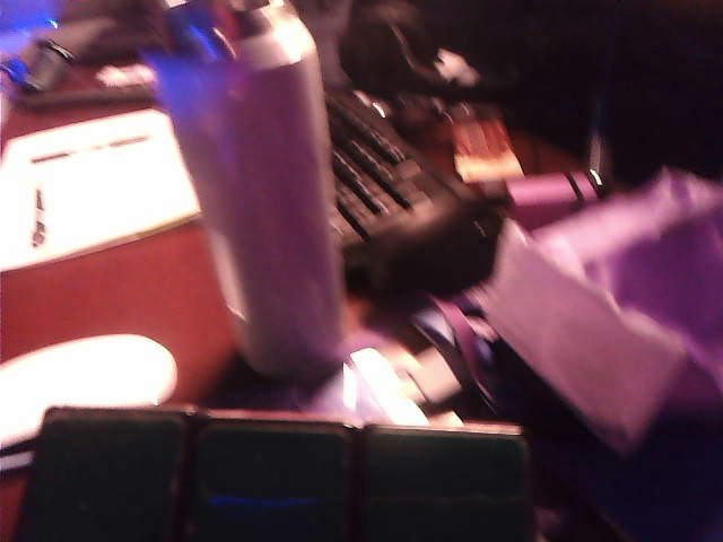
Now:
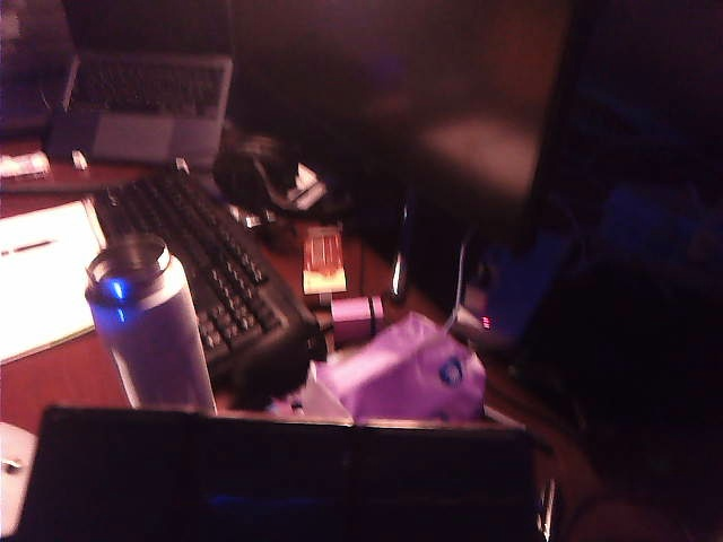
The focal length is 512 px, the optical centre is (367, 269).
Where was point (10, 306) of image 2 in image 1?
[98, 198]
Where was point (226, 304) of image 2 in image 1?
[357, 190]
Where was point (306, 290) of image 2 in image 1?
[465, 179]
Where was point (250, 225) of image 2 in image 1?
[383, 114]
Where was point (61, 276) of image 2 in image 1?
[158, 169]
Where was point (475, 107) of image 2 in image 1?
out of view
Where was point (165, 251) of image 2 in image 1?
out of view
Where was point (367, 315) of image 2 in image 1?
[569, 197]
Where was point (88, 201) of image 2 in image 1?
hidden
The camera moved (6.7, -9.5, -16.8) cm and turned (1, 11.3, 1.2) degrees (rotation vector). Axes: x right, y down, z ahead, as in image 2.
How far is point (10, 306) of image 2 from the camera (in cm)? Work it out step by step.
Match in image 1: (98, 198)
Lens distortion: small
Corrected for the turn = (98, 198) rotated by (-1, -11.3, -1.2) degrees = (-49, 205)
Disparity in y = 205 - 306 = -101 px
Pixels from centre = 205 - 269 = -64 px
Depth = (focal length · move down - pixels from centre · move ahead) / disparity = (512 · (-9.5) - (-64) · (-16.8)) / (-101) = (-4864 - 1075.2) / (-101) = -5939.2 / (-101) = 58.8 cm
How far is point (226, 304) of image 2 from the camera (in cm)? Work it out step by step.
Match in image 1: (357, 190)
Lens distortion: small
Corrected for the turn = (357, 190) rotated by (-1, -11.3, -1.2) degrees = (253, 199)
Disparity in y = 199 - 304 = -105 px
Pixels from centre = 199 - 269 = -70 px
Depth = (focal length · move down - pixels from centre · move ahead) / disparity = (512 · (-9.5) - (-70) · (-16.8)) / (-105) = (-4864 - 1176) / (-105) = -6040 / (-105) = 57.5 cm
